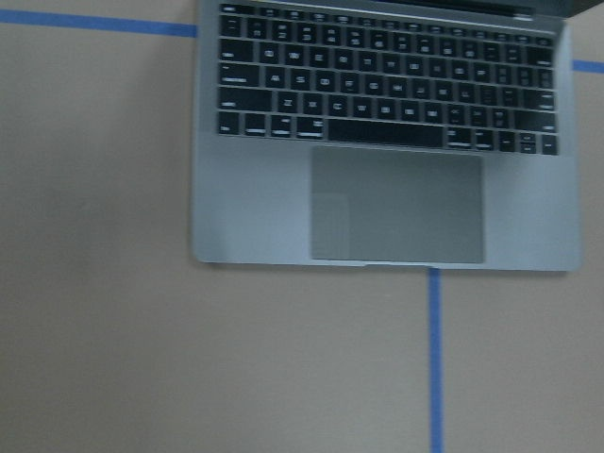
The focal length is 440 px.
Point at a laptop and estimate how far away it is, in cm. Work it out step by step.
Location: (372, 132)
Opposite edges: (193, 127), (574, 136)
Span in pixels = sqrt((574 - 193)^2 + (136 - 127)^2) = 381 px
Actual span: about 31.2 cm
Depth = focal length * actual span / span in pixels = 440 * 31.2 / 381 = 36.0 cm
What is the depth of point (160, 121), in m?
0.32
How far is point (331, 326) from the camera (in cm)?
32.8
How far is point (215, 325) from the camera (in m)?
0.32
